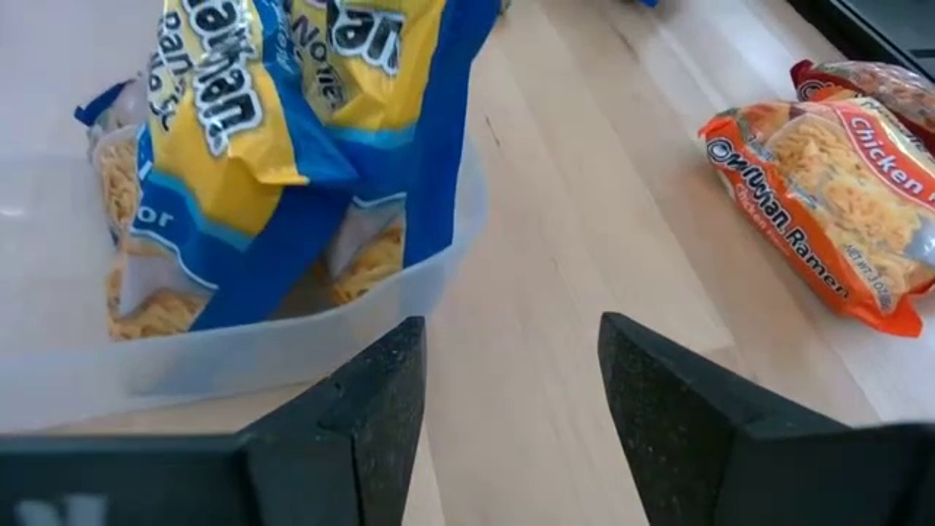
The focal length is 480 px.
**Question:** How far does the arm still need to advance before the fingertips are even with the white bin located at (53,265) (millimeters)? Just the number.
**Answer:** 70

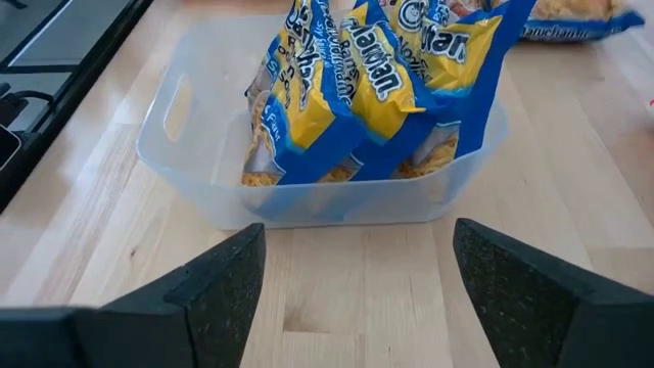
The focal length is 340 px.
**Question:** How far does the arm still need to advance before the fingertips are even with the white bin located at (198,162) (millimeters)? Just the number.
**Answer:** 161

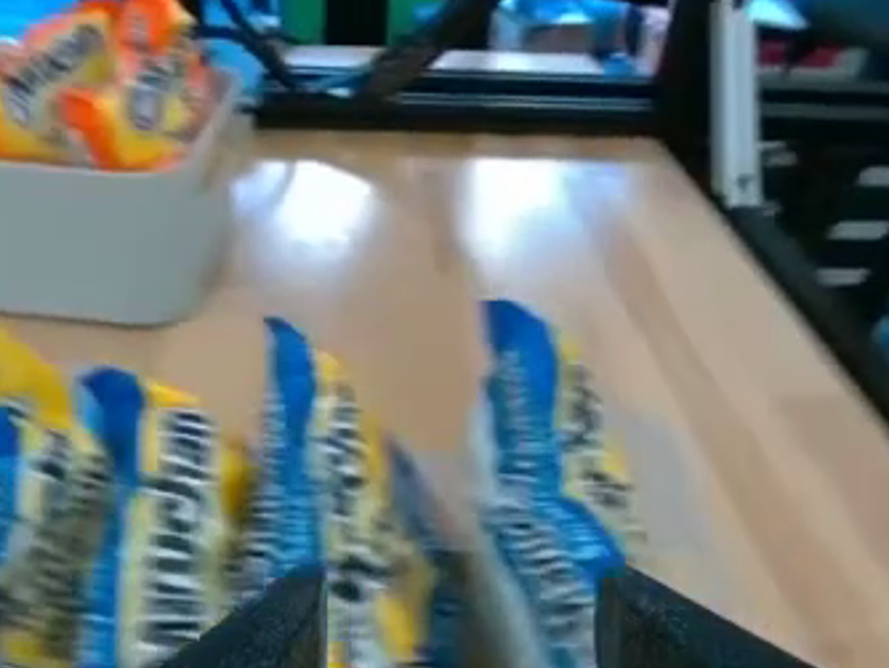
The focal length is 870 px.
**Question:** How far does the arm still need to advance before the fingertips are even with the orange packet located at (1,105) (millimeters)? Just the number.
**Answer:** 282

